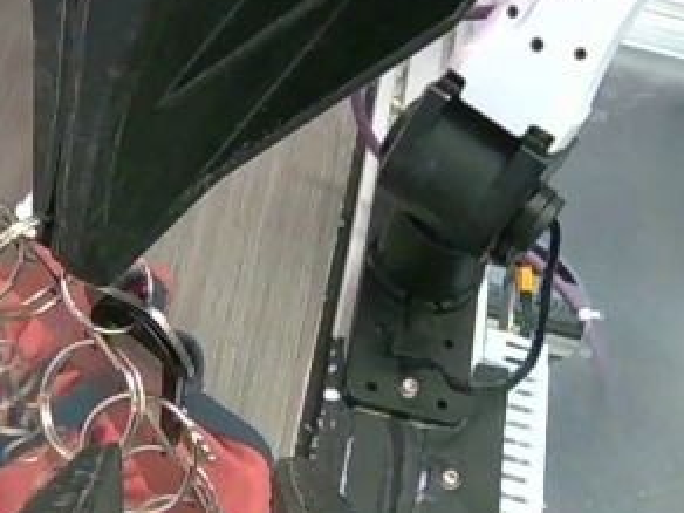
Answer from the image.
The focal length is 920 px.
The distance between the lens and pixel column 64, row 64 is 132mm.
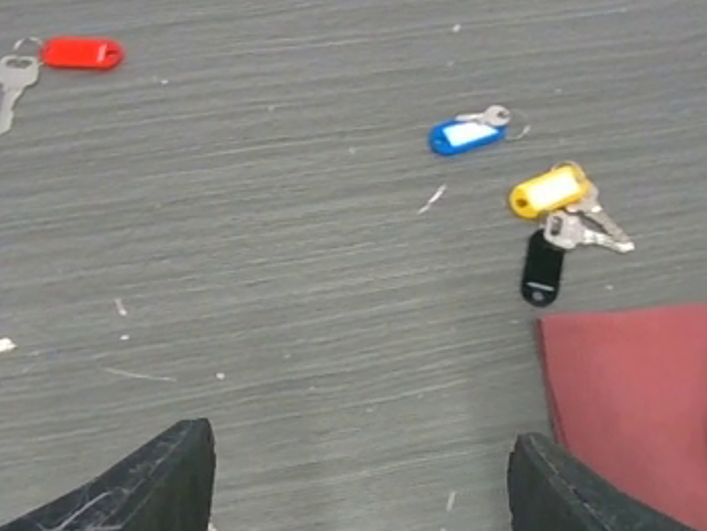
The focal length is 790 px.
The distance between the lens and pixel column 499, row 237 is 461mm.
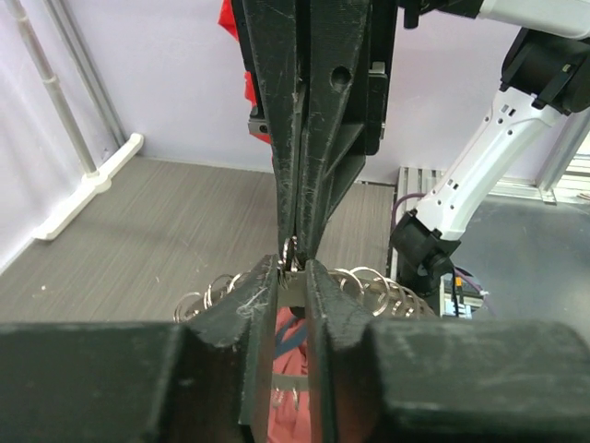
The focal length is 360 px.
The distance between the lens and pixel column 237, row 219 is 741mm.
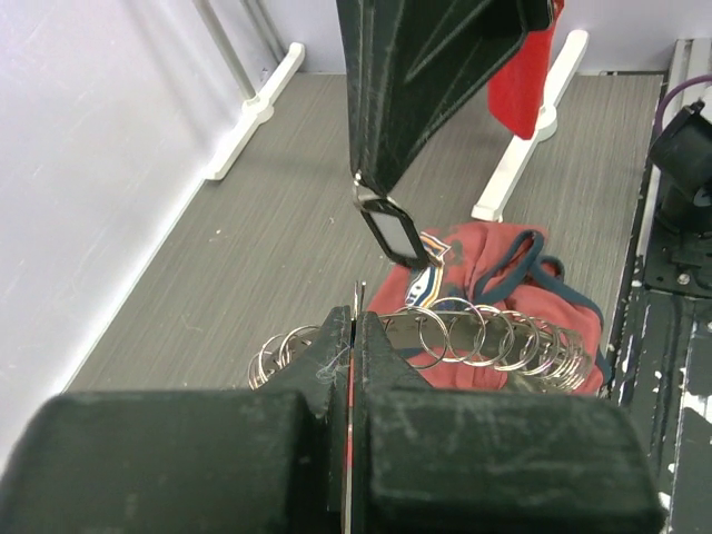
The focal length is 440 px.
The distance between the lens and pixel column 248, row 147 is 831mm.
